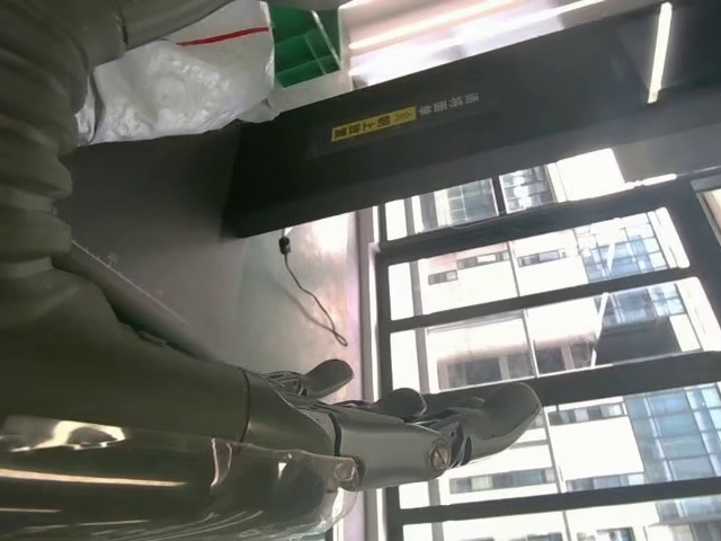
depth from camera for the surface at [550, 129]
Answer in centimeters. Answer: Roughly 48cm.
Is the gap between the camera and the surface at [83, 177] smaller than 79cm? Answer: Yes.
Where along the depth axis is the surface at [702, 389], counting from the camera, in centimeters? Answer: Roughly 264cm.
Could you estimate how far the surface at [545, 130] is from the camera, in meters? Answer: Roughly 0.48m.
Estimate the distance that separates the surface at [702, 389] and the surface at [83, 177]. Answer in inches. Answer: Roughly 128in.
